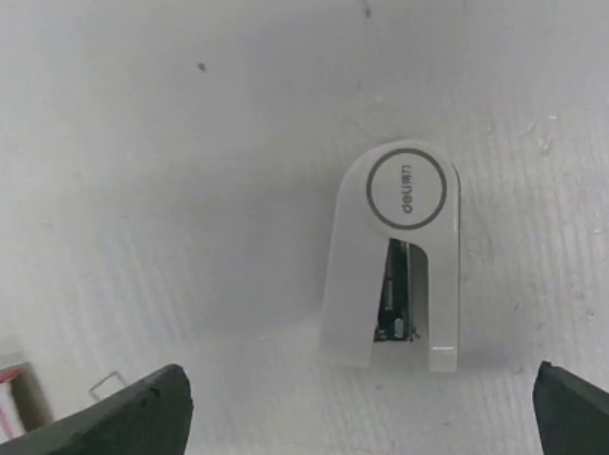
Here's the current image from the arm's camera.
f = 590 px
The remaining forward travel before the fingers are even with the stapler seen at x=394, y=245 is 3.4 centimeters.
